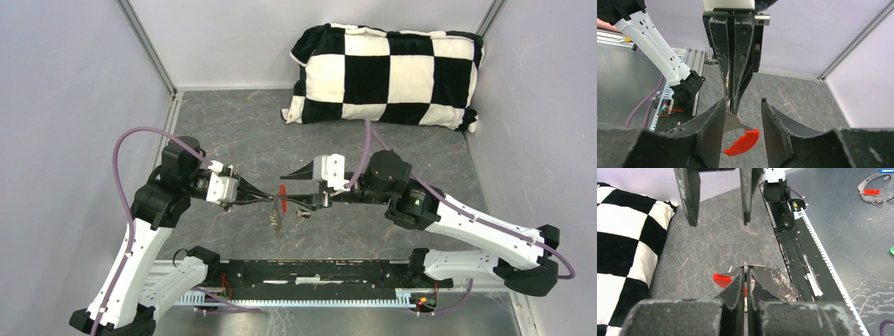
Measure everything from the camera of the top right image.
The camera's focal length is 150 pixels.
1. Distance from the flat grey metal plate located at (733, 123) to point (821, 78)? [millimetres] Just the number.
882
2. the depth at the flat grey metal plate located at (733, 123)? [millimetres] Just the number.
208
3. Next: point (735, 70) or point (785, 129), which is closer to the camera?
point (785, 129)
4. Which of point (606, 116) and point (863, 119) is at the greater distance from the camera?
point (863, 119)
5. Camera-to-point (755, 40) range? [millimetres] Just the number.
212
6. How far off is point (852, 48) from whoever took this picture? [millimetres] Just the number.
767
